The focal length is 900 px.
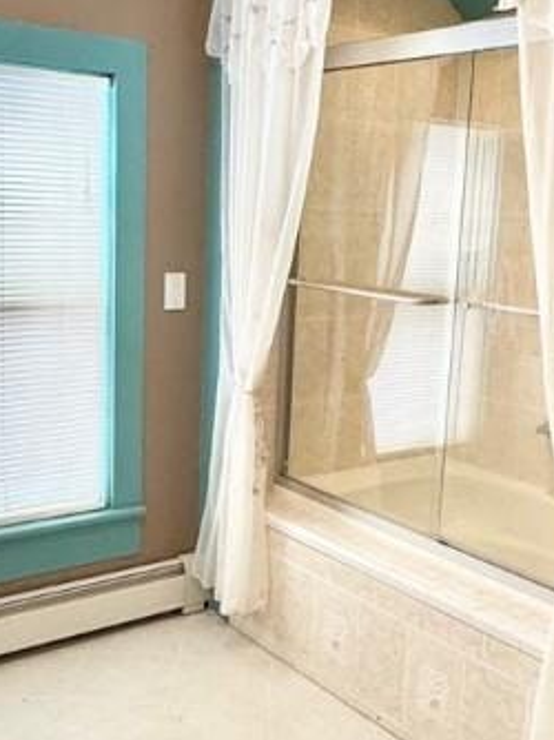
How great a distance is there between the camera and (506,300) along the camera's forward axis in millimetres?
3195

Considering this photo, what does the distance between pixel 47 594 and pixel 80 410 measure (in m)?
0.61

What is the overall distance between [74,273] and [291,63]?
37.9 inches

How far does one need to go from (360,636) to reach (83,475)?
1072 millimetres

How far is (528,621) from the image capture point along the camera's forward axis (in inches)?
89.8

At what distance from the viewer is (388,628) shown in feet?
8.43

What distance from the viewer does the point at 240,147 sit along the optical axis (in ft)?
9.33

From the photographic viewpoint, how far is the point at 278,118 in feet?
8.81

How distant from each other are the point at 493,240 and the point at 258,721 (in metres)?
1.79

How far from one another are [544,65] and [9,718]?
2.24m

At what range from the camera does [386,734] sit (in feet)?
8.49

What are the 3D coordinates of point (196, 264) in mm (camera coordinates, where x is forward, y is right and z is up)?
(3174, -286, 372)

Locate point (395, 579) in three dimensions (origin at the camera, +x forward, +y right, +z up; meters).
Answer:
(2.55, 0.33, -0.59)

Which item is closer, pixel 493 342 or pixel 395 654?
pixel 395 654

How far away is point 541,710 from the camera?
2.00 metres

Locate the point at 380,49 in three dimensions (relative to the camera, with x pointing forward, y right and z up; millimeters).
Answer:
(2679, 306, 957)

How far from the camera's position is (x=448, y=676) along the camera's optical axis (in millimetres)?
2395

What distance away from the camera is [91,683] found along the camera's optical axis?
282 cm

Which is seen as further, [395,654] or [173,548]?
[173,548]

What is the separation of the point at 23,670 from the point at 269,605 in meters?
0.81
